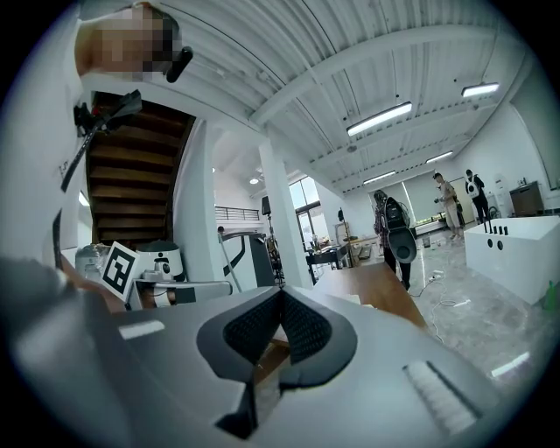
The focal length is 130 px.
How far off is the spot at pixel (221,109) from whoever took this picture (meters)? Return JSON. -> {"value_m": 1.15}
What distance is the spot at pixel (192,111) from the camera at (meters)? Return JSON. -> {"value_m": 1.01}
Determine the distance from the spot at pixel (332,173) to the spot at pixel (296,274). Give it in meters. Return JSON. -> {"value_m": 3.54}
